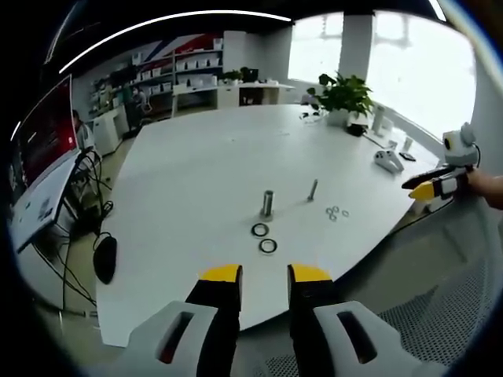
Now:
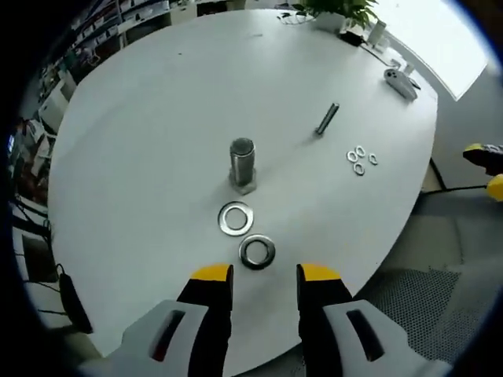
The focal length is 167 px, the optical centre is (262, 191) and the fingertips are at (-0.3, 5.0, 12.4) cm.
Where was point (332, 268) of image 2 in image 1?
[321, 268]
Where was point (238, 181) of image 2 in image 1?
[265, 212]
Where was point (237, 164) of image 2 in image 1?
[267, 202]
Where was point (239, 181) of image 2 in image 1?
[266, 212]
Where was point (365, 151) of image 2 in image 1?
[339, 208]
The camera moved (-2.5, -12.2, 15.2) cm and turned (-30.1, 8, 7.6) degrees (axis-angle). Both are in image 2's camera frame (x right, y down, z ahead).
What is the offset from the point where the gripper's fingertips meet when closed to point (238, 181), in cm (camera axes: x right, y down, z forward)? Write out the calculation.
In image 1: (265, 212)
Lens distortion: small
Without the rotation = (265, 212) rotated by (30.1, -8, -7.6) degrees = (237, 121)
Disparity in y = 121 - 181 = -60 px
Pixels from centre = 121 - 191 = -70 px
Depth = (focal length * move down - pixels from centre * move ahead) / disparity = (167 * (-12.2) - (-70) * 15.2) / (-60) = (-2037.4 - (-1064)) / (-60) = -973.4 / (-60) = 16.2 cm
Right of the camera = (x - centre x) * depth / focal length = (238 - 262) * 16.2 / 167 = -2.3 cm
Down from the camera = (y - centre y) * depth / focal length = (181 - 191) * 16.2 / 167 = -1.0 cm
Offset = (right, down, depth) - fingertips = (-2.3, -1.0, 16.2) - (-0.3, 5.0, 12.4) = (-2.0, -6.0, 3.8) cm
Would the fingertips close on that exact spot? no
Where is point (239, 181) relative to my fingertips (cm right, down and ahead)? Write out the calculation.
In image 1: (266, 212)
Lens distortion: small
Without the rotation = (266, 212) rotated by (30.1, -8, -7.6) degrees = (238, 121)
Disparity in y = 121 - 181 = -60 px
Pixels from centre = 121 - 191 = -70 px
Depth = (focal length * move down - pixels from centre * move ahead) / disparity = (167 * (-12.2) - (-70) * 15.2) / (-60) = (-2037.4 - (-1064)) / (-60) = -973.4 / (-60) = 16.2 cm
Right of the camera = (x - centre x) * depth / focal length = (239 - 262) * 16.2 / 167 = -2.2 cm
Down from the camera = (y - centre y) * depth / focal length = (181 - 191) * 16.2 / 167 = -1.0 cm
Offset = (right, down, depth) - fingertips = (-2.2, -1.0, 16.2) - (-0.3, 5.0, 12.4) = (-1.9, -6.0, 3.8) cm
Would the fingertips close on that exact spot? no
